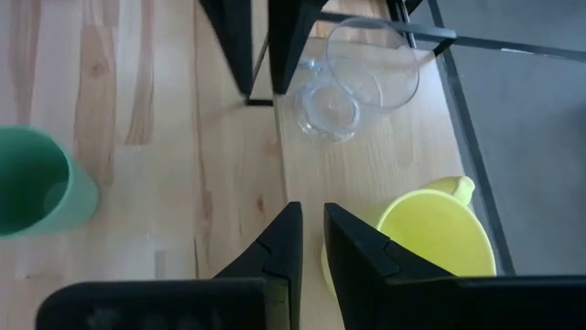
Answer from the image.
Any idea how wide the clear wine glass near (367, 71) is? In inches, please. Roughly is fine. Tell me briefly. I'd say 4 inches.
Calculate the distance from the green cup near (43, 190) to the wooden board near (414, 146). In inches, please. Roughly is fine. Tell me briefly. It comes to 16 inches.
